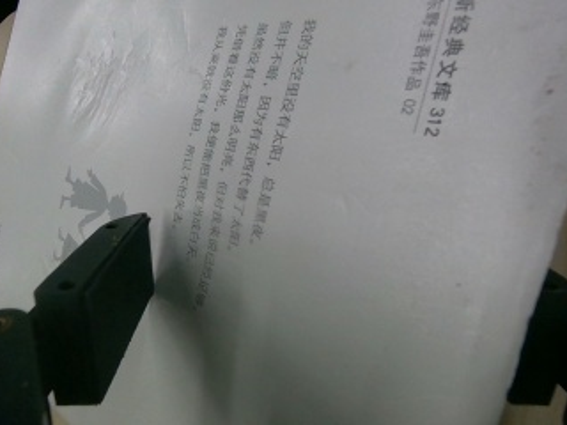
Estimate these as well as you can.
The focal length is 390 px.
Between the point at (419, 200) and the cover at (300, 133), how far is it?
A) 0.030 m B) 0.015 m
A

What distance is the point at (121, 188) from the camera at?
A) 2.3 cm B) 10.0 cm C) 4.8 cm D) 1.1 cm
B

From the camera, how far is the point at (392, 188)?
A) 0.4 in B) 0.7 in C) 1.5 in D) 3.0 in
D

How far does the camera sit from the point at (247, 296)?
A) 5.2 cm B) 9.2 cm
B

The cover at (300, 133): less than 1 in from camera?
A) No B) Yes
A

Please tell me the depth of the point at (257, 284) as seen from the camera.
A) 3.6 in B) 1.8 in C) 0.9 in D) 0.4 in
A

